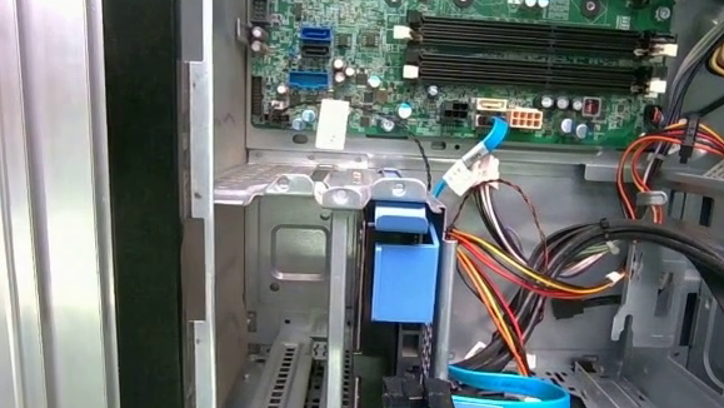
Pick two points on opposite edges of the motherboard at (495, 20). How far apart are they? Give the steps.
True span ~ 24.8 cm
Endpoints: (248, 12), (669, 27)
Apparent span = sqrt((669 - 248)**2 + (27 - 12)**2) = 421 px
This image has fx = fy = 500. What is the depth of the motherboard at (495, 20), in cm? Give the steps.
Depth = focal length * true span / apparent span = 500 * 24.8 / 421 = 29.5 cm
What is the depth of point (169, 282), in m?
0.143
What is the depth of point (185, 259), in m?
0.147
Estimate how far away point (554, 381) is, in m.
0.326
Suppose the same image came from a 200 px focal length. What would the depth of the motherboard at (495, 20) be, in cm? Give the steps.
Depth = focal length * true span / apparent span = 200 * 24.8 / 421 = 11.8 cm
